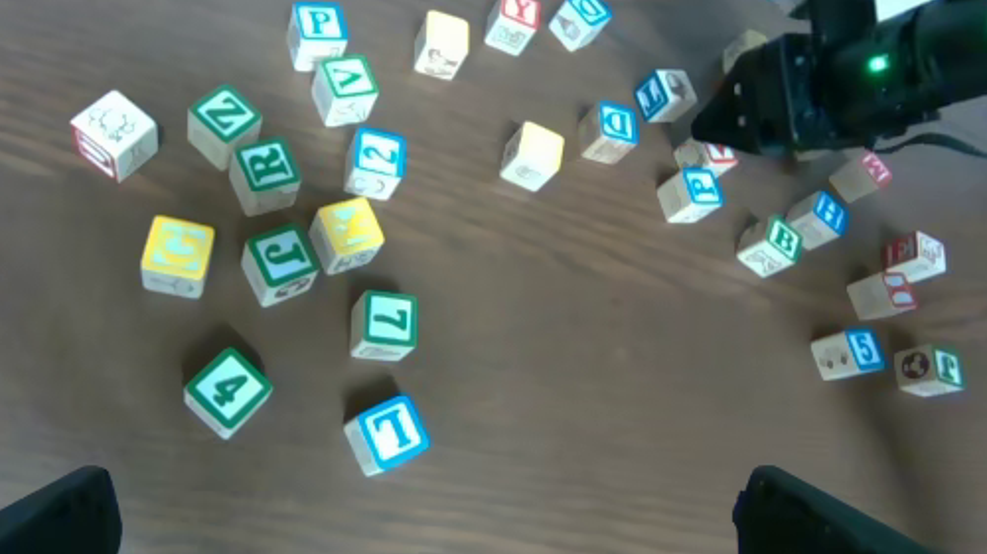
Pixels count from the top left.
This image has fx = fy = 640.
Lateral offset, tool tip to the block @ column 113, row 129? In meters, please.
0.162 left

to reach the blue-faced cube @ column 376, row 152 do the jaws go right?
No

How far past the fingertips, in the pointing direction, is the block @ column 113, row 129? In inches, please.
10.4

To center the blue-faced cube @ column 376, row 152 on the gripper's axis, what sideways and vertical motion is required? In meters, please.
0.028 left, 0.028 down

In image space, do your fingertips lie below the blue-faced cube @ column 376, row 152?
Yes

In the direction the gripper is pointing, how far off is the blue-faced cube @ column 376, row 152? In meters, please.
0.306

